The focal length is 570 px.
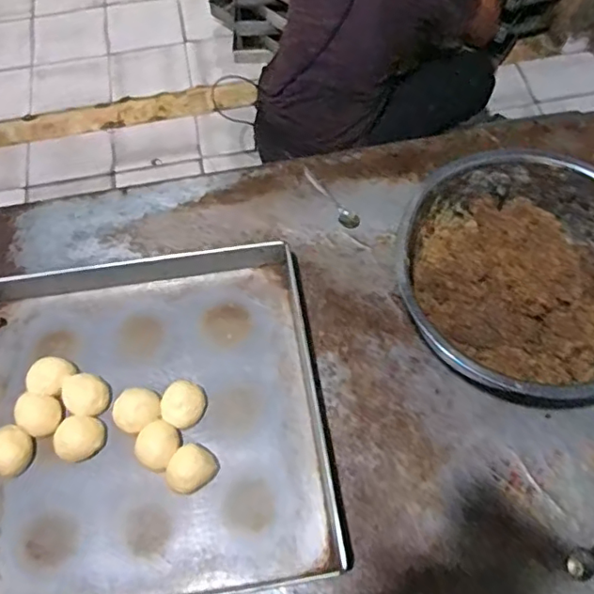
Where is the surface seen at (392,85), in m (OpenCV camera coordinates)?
(0.238, -0.528, 1.432)

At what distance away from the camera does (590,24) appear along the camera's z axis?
2.018 m

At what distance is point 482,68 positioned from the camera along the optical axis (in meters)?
1.491

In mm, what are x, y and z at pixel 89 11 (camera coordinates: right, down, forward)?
(-887, -1222, 2383)

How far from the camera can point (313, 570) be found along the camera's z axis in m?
0.699

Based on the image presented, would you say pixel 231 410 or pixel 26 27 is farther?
pixel 26 27

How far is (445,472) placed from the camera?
0.760 meters

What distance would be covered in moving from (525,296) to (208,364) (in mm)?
434

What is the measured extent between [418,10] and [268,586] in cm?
124.2

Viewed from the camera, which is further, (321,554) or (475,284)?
(475,284)

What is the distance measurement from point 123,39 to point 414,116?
4.347ft

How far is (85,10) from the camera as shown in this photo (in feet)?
7.902

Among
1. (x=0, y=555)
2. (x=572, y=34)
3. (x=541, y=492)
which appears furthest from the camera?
(x=572, y=34)

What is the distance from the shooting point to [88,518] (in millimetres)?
726

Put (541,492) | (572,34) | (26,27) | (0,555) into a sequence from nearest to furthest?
(0,555), (541,492), (572,34), (26,27)

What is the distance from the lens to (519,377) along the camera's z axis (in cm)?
77.0

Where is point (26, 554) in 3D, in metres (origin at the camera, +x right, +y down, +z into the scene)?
(-0.328, 0.312, 0.688)

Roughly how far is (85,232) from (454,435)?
62.9cm

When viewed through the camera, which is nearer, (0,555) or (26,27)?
(0,555)

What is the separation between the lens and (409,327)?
0.822m

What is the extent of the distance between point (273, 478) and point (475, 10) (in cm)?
123.9

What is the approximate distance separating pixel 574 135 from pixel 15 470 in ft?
3.351

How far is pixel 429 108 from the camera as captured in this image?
1520mm
